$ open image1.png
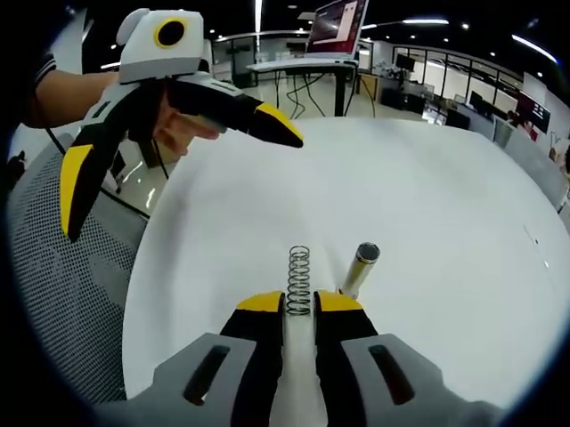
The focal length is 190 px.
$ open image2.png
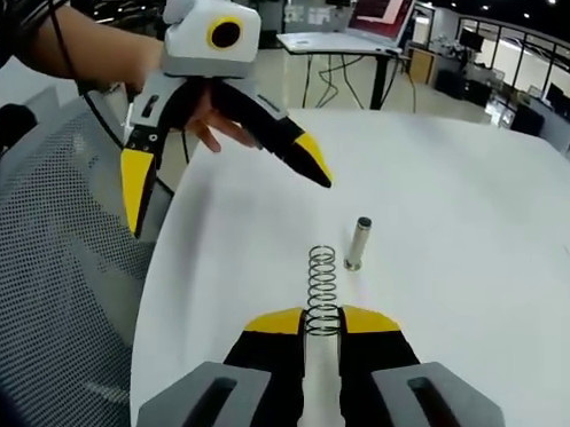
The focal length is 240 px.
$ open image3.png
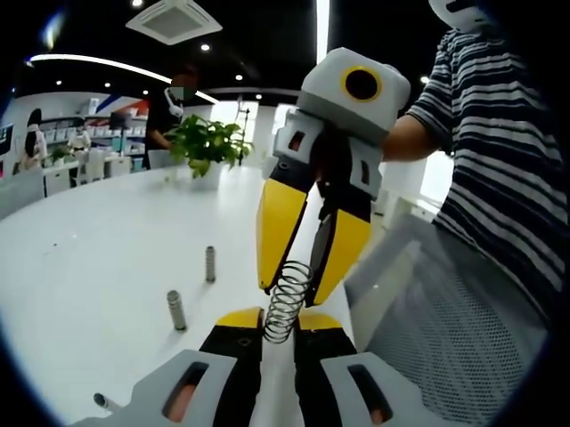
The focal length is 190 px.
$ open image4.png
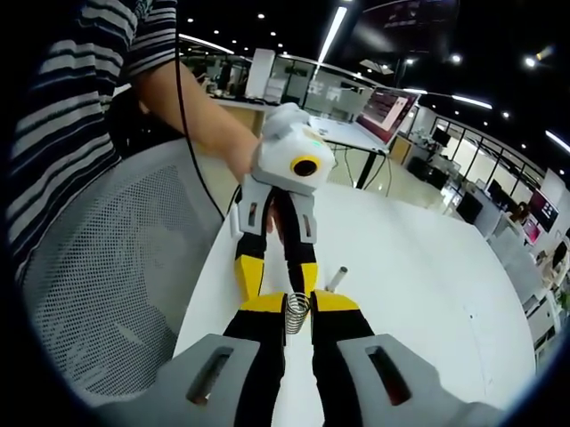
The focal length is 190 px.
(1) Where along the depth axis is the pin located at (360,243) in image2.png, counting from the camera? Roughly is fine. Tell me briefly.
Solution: Maybe 0.19 m.
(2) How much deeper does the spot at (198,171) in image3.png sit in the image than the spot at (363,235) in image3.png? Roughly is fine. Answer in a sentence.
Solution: My estimate is 0.59 m.
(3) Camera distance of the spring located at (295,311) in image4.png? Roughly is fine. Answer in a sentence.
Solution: The depth is 0.11 m.
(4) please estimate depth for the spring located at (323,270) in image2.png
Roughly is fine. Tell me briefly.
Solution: Roughly 0.21 m.
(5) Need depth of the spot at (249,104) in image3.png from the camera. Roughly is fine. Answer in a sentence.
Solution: The camera is 3.95 m from the spot at (249,104) in image3.png.
